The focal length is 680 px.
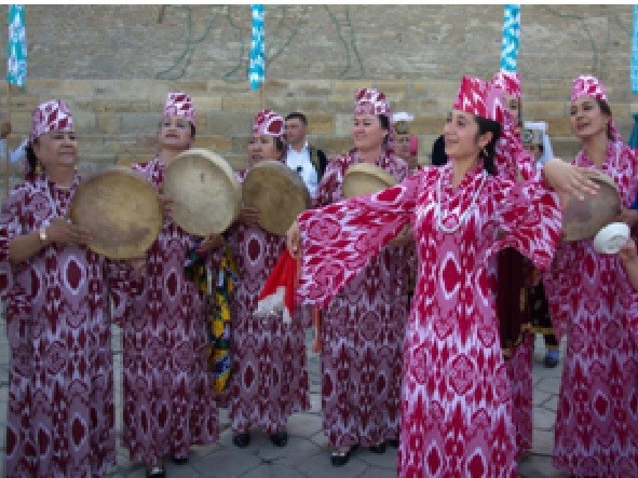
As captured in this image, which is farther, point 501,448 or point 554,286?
point 554,286

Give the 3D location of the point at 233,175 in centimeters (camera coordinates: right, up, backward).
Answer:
(-50, 37, -401)

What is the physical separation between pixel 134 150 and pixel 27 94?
197cm

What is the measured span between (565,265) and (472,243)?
149cm

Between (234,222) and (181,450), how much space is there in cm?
147

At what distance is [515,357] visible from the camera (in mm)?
4122

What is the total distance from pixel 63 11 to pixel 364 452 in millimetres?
9829

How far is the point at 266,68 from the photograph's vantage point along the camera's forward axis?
11486 mm

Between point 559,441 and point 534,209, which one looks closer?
point 534,209

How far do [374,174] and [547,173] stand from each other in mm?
1290

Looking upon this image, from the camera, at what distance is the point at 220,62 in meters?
11.5

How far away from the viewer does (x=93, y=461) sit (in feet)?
12.6

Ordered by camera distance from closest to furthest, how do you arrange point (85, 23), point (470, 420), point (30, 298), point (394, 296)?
point (470, 420)
point (30, 298)
point (394, 296)
point (85, 23)

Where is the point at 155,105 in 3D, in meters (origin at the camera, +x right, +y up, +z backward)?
(-2.67, 2.19, -11.21)

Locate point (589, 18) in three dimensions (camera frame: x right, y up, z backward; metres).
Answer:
(4.86, 3.95, -12.26)

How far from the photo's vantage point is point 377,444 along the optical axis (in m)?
4.43

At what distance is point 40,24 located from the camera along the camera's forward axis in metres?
11.5

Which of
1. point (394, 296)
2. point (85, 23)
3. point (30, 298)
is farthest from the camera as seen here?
point (85, 23)

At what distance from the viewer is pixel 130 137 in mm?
11078

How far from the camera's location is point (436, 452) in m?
2.87

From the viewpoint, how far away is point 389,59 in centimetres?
1185

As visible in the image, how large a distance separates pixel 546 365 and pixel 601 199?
2.97 metres

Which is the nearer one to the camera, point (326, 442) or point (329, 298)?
point (329, 298)
